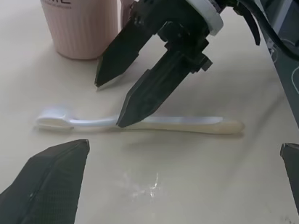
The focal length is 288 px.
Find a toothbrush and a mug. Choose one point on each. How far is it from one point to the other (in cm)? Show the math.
Toothbrush: at (167, 124), depth ≈ 25.8 cm
Mug: at (76, 19), depth ≈ 26.5 cm
Gap across the image ≈ 13.0 cm
Depth gap = 26.5 - 25.8 = 0.7 cm
Distance = sqrt(gap across the image^2 + depth gap^2) = sqrt(13.0^2 + 0.7^2) = 13.0 cm
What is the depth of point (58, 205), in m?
0.07
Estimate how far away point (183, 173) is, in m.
0.24
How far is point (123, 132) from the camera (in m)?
0.26
